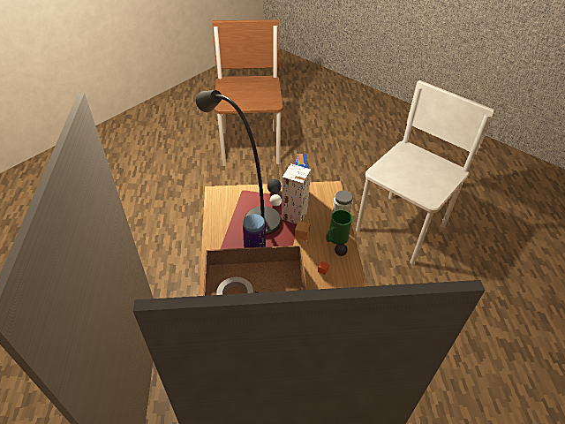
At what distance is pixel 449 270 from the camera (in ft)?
8.506

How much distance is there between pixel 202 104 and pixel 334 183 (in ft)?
1.923

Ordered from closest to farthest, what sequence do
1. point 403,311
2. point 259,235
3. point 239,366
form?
point 403,311
point 239,366
point 259,235

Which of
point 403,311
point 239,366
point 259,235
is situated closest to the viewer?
point 403,311

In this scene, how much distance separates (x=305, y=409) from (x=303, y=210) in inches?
28.21

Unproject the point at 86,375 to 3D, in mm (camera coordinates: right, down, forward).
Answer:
(-575, 479, 1331)

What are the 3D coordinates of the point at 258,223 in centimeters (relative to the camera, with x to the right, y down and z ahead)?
(-7.5, 3.4, 140.9)

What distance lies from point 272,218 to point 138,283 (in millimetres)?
756

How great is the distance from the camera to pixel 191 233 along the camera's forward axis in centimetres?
275.3

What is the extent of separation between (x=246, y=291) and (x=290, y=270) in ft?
0.523

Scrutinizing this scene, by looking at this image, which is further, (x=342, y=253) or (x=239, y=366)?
(x=342, y=253)

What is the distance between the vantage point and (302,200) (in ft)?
4.988

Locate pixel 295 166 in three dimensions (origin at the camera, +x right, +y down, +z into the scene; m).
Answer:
(0.043, -0.151, 1.511)

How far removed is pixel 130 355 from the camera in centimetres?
179.9

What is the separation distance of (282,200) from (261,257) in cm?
21.5

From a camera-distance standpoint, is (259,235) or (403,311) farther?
(259,235)

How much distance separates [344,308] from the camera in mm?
722

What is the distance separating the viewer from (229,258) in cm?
145.2

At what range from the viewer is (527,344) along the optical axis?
7.487 feet

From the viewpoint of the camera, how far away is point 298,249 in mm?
1447

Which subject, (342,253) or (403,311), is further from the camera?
(342,253)

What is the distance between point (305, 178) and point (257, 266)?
322 millimetres

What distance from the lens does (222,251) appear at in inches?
56.06
